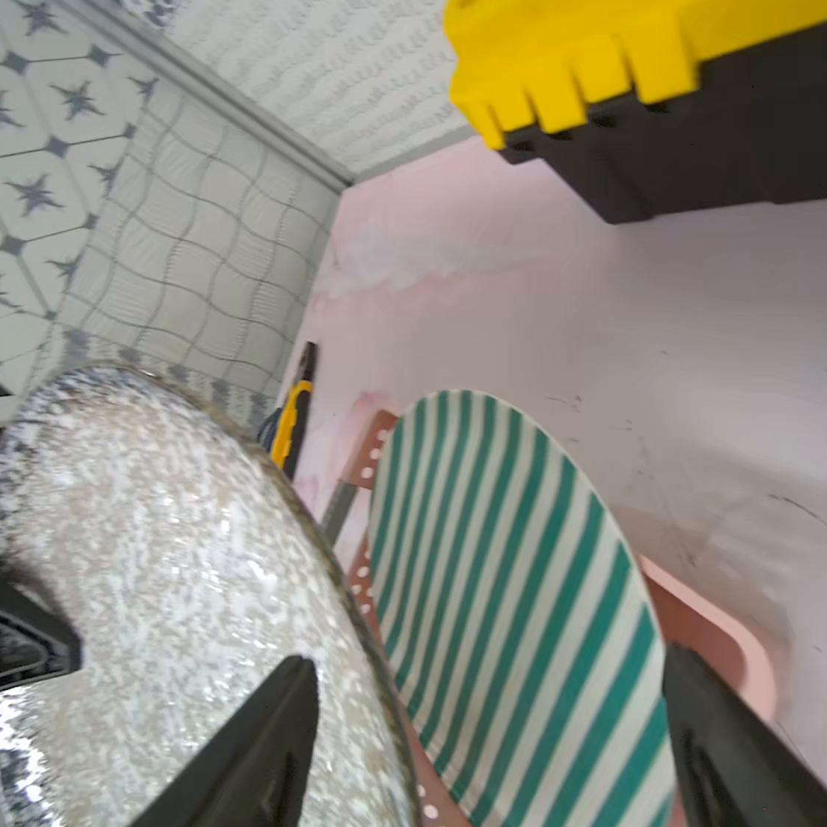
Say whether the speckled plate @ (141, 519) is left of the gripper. Yep.
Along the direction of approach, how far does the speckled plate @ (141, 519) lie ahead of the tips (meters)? 0.097
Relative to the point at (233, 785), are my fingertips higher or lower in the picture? Higher.
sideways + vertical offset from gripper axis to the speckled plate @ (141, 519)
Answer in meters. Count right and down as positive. [-0.141, 0.044]
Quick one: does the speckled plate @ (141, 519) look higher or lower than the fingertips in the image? Higher.
